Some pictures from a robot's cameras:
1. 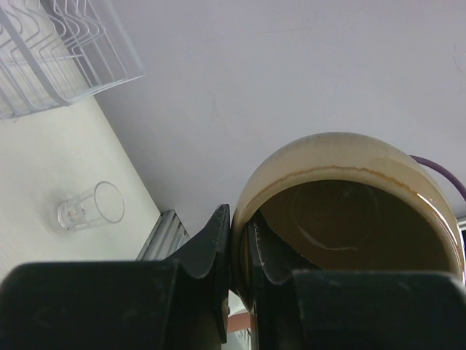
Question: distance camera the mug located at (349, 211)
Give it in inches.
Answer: Approx. 6.2 inches.

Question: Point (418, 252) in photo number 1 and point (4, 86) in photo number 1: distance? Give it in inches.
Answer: Approx. 19.9 inches.

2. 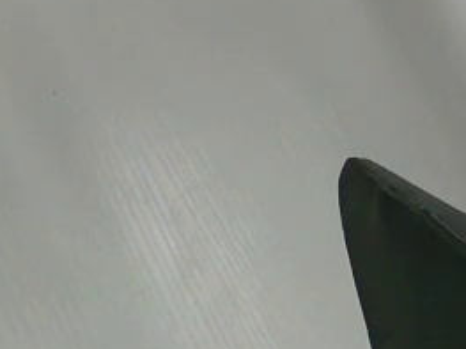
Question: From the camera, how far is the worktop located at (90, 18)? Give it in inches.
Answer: Approx. 14.4 inches.

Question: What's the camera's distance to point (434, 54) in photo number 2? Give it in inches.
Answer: Approx. 18.1 inches.

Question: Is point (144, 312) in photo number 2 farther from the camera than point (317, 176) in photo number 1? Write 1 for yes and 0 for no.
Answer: 1

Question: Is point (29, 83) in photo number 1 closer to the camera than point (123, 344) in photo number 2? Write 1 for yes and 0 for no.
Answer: 0

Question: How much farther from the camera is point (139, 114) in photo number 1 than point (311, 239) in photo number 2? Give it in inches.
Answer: 9.9 inches.

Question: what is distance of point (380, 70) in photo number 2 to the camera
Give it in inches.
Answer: Approx. 17.3 inches.

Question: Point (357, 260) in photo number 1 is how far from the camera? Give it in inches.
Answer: Approx. 6.2 inches.

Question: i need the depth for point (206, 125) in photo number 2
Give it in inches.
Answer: Approx. 15.3 inches.

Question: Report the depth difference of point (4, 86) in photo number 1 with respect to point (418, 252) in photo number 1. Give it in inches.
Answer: Approx. 10.4 inches.

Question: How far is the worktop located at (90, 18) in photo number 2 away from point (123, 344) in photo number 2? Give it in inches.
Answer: Approx. 6.8 inches.

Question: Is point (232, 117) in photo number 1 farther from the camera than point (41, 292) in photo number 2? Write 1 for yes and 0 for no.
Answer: 1

